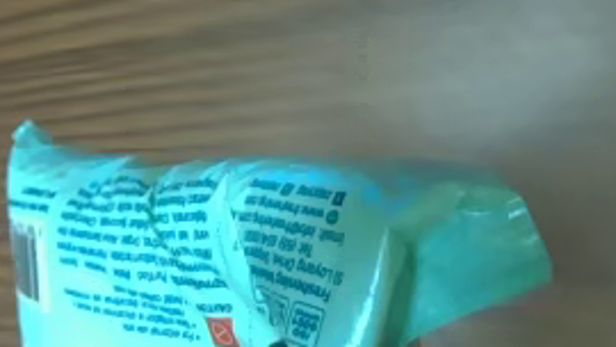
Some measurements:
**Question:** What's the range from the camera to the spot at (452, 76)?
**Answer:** 29.3 centimetres.

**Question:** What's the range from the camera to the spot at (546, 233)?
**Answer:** 28.5 centimetres.

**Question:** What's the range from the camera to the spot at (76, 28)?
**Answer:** 34.2 centimetres.

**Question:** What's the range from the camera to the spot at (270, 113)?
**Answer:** 31.6 centimetres.

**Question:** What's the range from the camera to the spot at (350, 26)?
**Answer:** 30.5 centimetres.

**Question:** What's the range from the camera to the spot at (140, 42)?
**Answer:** 33.3 centimetres.

